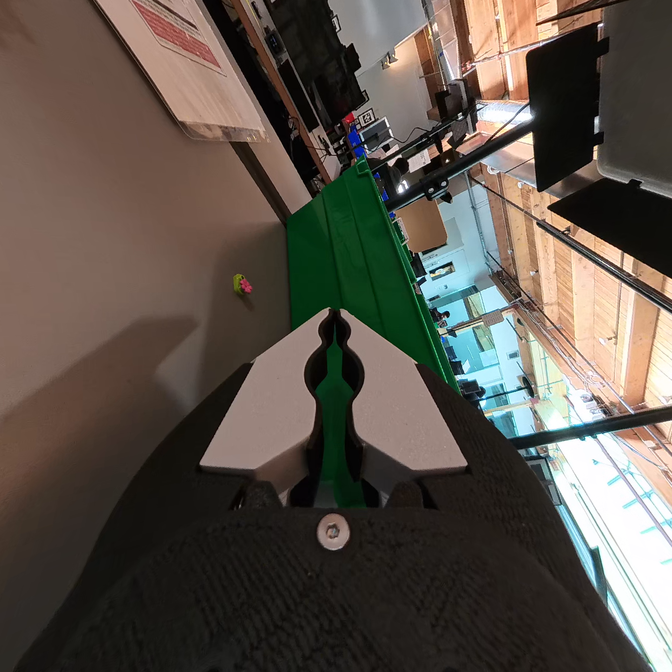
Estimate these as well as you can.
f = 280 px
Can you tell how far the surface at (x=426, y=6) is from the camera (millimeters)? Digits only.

4663

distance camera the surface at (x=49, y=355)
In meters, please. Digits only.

0.088

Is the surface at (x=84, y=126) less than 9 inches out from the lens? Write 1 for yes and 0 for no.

1

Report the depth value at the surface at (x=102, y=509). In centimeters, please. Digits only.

8.6

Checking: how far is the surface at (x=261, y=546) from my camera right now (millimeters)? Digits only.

48

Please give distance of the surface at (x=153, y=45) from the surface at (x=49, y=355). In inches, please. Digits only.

9.4

